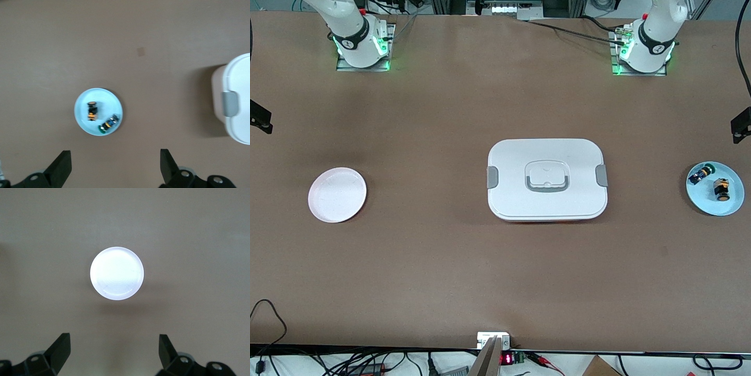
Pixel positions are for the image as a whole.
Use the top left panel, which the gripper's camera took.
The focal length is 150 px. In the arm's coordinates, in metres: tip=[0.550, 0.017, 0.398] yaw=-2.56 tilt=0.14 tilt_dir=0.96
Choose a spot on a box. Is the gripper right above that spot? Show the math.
Box: pixel (234, 106)
Going straight down, the gripper lands at: (137, 97)
Gap right in the image: about 0.257 m
Gap up in the image: about -0.002 m
Image right, in the arm's axes = (cos(yaw), sin(yaw)) = (cos(-2.56), sin(-2.56)) = (-0.836, -0.549)
Image up, in the arm's axes = (-sin(yaw), cos(yaw)) = (0.549, -0.836)
Move = gap right * image right + gap up * image up = 0.257 * (-0.836, -0.549) + (-0.002) * (0.549, -0.836) = (-0.216, -0.139) m
Target = tip + move = (0.550, 0.017) + (-0.216, -0.139) = (0.334, -0.122) m
Length of the move = sqrt((-0.216)^2 + (-0.139)^2) = 0.257 m
Lined up (within 0.02 m)? 0.257 >= 0.02, so no
